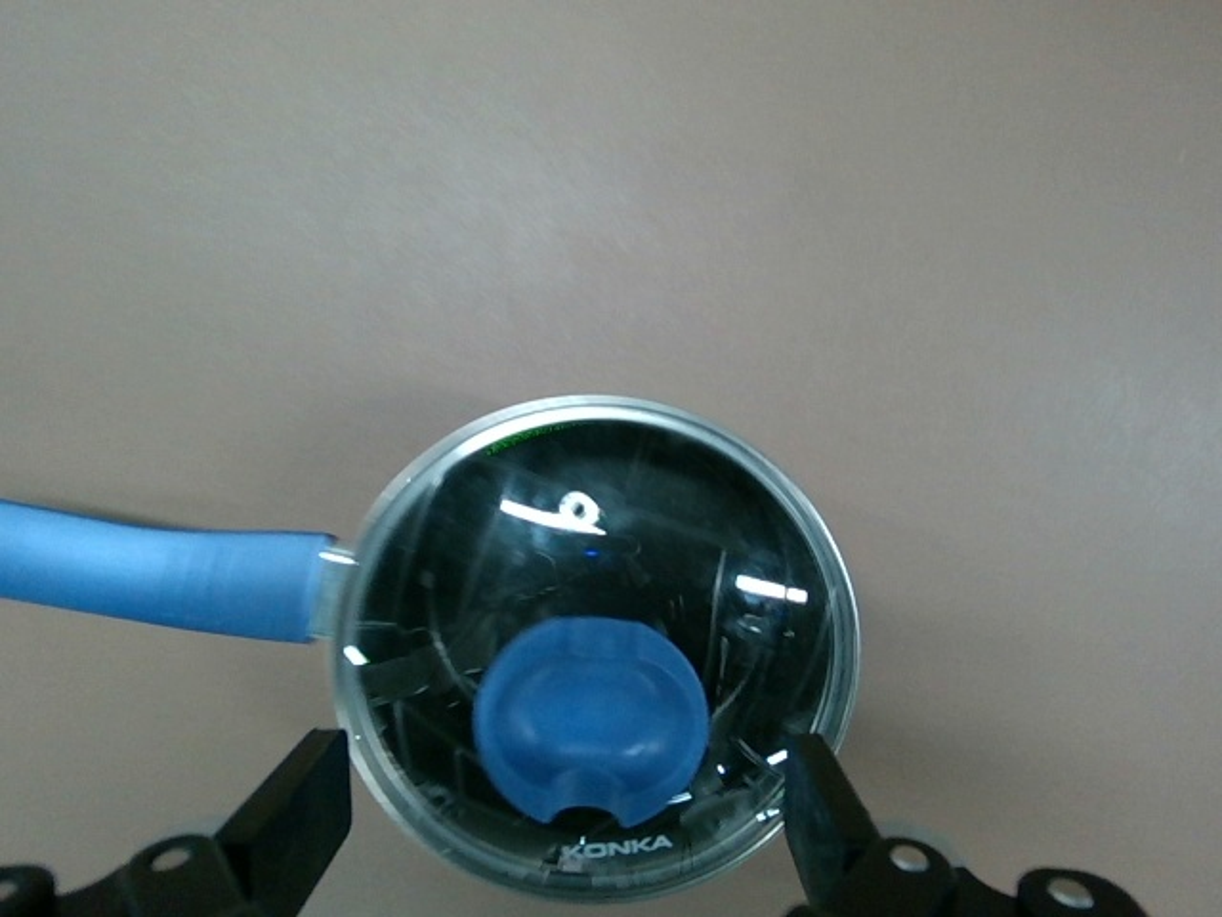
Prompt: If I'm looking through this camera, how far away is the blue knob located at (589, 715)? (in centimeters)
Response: 18.5 cm

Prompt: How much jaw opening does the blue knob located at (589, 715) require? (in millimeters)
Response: 61 mm

